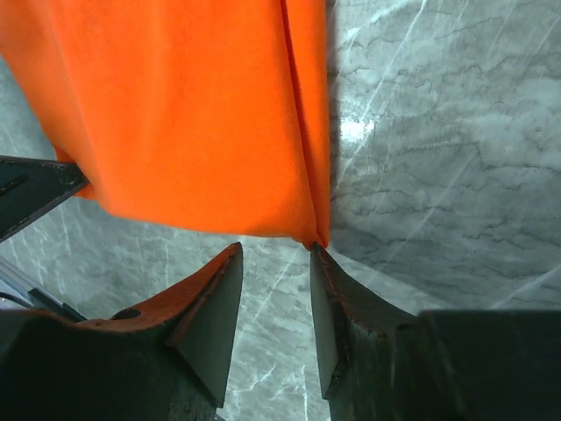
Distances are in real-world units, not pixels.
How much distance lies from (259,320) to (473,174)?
15.2 cm

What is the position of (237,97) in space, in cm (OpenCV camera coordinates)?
(-1.9, -4.2, 13.0)

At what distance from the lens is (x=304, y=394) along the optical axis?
224 millimetres

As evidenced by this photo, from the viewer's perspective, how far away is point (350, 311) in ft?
0.251

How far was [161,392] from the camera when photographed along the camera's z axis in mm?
63

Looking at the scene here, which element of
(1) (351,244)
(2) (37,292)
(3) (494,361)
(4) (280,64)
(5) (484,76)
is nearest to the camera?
(3) (494,361)

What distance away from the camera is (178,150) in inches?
6.09

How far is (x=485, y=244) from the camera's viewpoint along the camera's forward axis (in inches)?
4.62

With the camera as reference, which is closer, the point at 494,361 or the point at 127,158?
the point at 494,361

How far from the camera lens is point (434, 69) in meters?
0.102

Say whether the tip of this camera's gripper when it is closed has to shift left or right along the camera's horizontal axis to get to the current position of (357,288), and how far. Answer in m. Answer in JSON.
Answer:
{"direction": "right", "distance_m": 0.024}

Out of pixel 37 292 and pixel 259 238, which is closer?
pixel 259 238

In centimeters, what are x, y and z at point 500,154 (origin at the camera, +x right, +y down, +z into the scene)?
(6.4, -1.6, 10.3)

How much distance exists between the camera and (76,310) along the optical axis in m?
0.433

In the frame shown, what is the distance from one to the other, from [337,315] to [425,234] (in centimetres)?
6.7

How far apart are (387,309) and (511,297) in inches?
2.75

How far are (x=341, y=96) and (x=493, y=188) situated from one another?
0.191ft

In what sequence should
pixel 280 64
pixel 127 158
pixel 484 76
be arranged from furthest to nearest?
pixel 127 158 → pixel 280 64 → pixel 484 76

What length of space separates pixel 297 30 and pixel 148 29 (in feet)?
0.209

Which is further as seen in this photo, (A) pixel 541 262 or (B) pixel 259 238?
(B) pixel 259 238

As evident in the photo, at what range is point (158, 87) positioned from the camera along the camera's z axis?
0.471 feet

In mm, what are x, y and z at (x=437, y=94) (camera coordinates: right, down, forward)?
(46, -35, 105)

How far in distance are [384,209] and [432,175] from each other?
2.3 centimetres

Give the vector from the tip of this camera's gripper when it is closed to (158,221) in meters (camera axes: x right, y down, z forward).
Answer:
(-0.064, -0.012, 0.035)

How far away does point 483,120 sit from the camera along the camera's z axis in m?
0.101

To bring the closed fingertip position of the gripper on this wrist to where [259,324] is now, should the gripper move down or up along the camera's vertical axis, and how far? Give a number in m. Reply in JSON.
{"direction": "down", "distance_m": 0.054}

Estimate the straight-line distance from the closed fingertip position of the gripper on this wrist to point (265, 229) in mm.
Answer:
11
